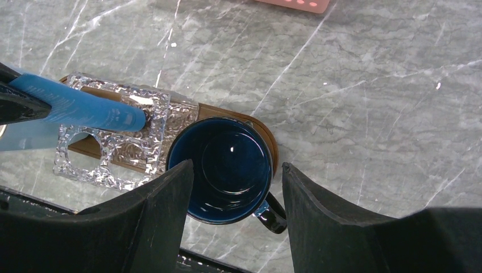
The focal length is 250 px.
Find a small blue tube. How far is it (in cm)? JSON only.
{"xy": [80, 109], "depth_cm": 18.8}
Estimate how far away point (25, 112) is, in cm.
15.7
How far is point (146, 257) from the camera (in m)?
0.08
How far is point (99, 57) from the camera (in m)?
0.34
